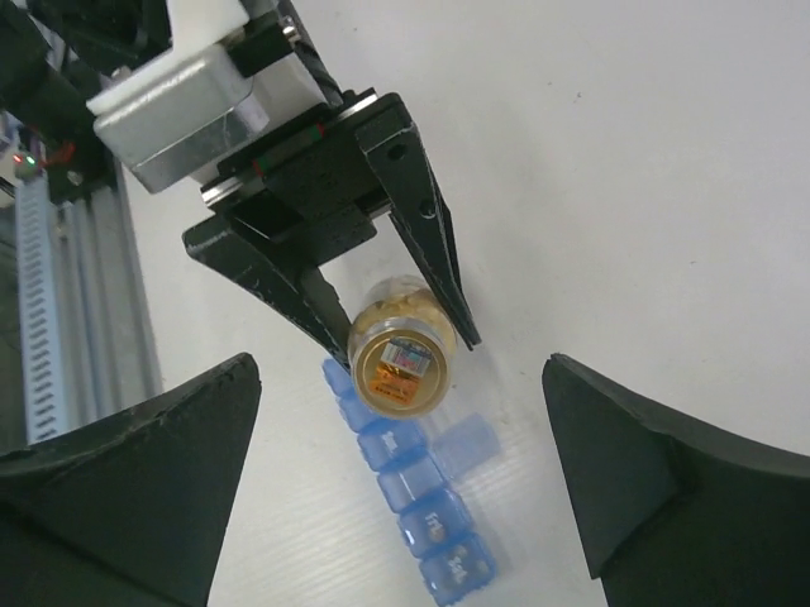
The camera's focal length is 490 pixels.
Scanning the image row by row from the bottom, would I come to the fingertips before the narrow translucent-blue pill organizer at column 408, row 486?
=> no
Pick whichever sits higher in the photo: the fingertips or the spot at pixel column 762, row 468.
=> the fingertips
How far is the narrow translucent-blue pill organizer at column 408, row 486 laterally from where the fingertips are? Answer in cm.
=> 0.2 centimeters right
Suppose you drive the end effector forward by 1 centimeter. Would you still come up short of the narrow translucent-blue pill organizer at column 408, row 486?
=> yes
